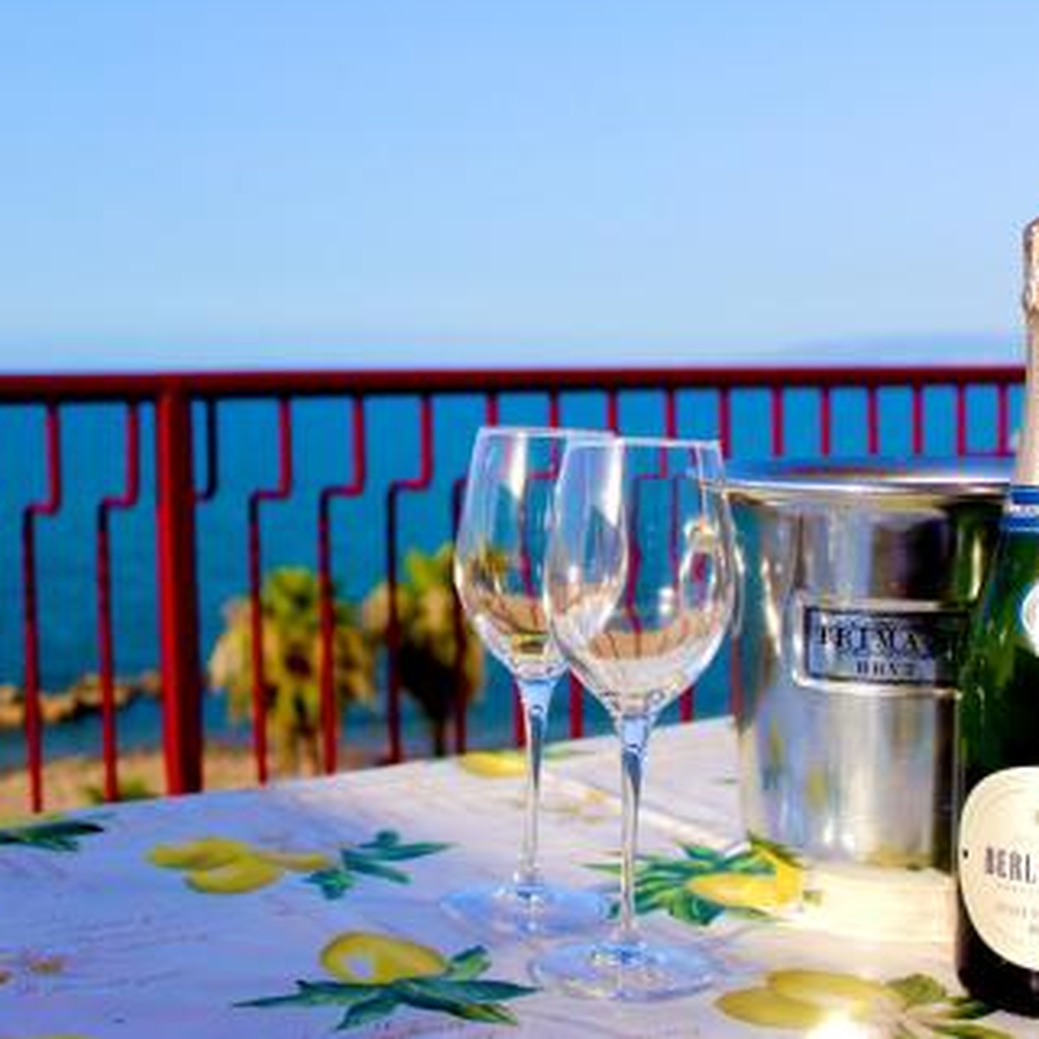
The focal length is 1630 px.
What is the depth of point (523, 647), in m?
0.89
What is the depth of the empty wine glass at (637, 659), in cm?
76.6
